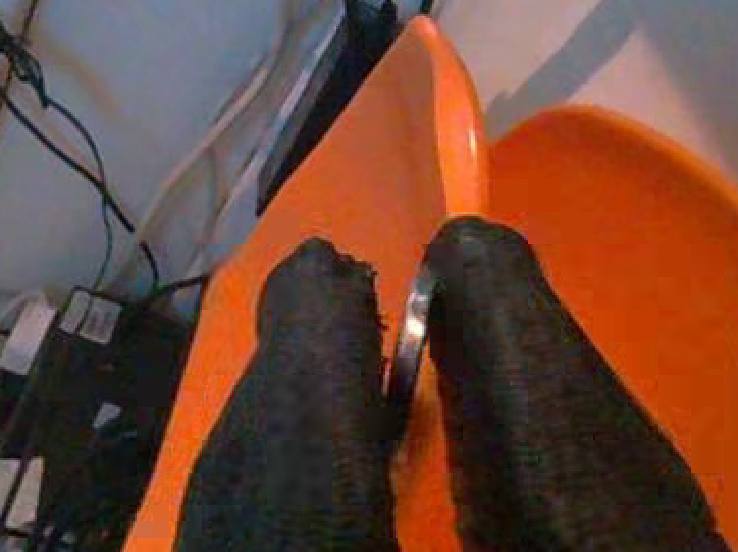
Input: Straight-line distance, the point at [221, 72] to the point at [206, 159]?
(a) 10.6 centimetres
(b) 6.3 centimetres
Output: b
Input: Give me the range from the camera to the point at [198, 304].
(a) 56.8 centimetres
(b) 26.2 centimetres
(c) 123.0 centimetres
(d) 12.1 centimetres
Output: a
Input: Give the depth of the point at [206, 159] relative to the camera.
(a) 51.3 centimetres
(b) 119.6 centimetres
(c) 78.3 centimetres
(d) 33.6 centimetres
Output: a
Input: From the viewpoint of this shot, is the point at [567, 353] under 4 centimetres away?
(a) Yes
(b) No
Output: b
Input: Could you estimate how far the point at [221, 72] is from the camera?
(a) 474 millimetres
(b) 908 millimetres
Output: a
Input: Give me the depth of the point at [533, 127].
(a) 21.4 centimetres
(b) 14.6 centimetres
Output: a
